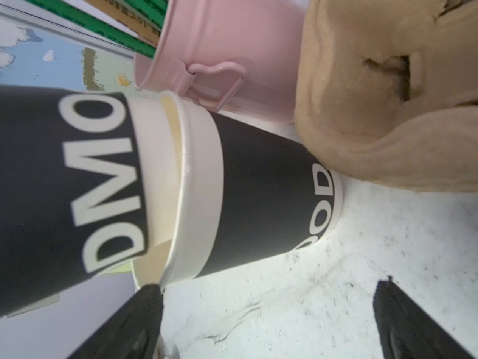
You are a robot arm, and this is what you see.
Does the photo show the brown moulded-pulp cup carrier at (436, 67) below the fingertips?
No.

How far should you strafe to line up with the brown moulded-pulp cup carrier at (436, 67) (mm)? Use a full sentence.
The left-right offset of the brown moulded-pulp cup carrier at (436, 67) with respect to the end effector is 75mm to the right.

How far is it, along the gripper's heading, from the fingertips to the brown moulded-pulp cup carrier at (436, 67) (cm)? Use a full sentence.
Along the tool axis, the brown moulded-pulp cup carrier at (436, 67) sits beyond the tool tip by 4.9cm.

